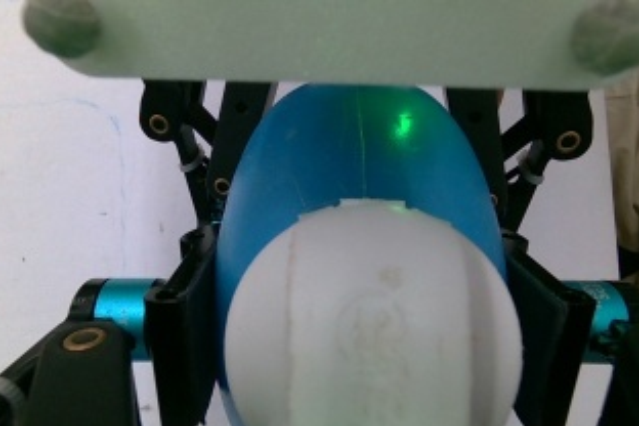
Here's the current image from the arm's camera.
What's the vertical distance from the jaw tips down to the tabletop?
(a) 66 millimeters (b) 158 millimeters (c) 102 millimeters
b
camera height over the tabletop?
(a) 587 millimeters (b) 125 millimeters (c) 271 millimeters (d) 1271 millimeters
c
